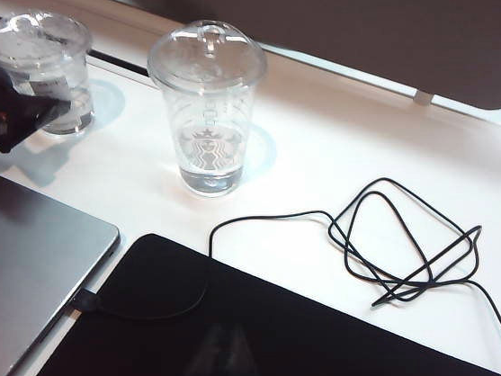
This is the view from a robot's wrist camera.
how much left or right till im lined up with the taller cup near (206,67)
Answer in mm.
45 mm to the left
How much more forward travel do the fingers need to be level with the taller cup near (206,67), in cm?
26.2 cm
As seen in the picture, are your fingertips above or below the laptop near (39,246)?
below
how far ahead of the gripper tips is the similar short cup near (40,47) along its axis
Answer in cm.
32.8 cm
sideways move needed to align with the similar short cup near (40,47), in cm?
20.9 cm to the left
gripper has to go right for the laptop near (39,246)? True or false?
false
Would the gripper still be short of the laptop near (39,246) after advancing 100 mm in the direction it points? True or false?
true
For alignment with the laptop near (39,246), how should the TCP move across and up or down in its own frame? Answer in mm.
188 mm to the left, then 144 mm down
